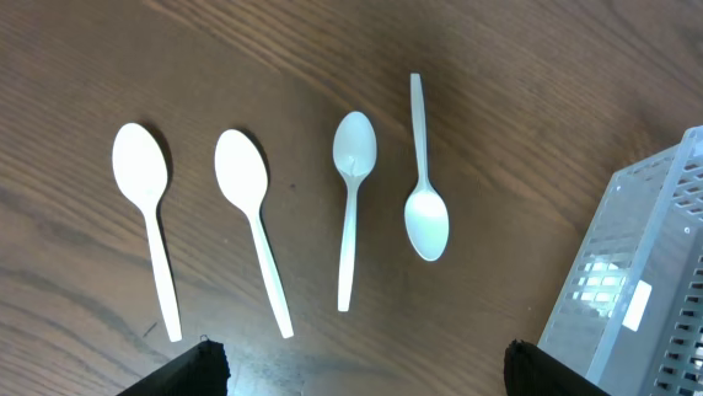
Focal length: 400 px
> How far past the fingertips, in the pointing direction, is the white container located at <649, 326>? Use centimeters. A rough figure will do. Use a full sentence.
Along the gripper's pointing direction, the white container located at <649, 326> lies ahead of the fingertips by 21 cm.
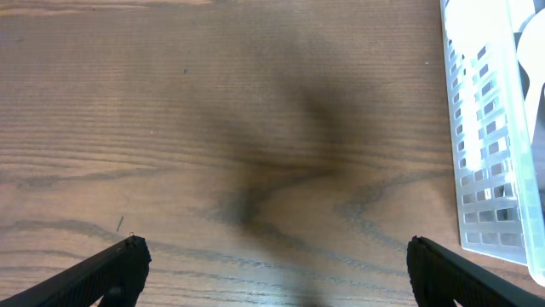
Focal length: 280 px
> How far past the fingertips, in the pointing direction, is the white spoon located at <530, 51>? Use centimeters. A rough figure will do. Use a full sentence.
Along the gripper's pointing direction, the white spoon located at <530, 51> lies ahead of the fingertips by 18 cm.
